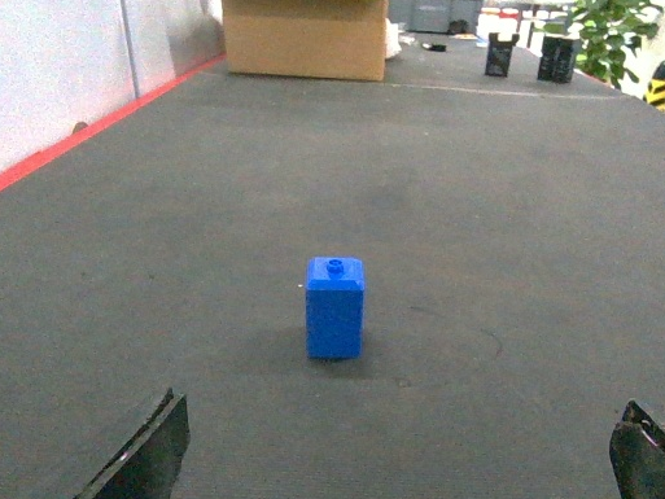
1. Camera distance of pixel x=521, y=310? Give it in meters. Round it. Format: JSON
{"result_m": 0.49}
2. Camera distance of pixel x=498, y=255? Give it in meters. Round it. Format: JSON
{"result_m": 0.59}
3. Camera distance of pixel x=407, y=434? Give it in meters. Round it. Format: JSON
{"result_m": 0.36}
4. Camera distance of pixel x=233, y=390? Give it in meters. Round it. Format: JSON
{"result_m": 0.39}
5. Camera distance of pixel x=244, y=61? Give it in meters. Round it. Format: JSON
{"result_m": 1.53}
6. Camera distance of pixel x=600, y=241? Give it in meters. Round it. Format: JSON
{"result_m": 0.63}
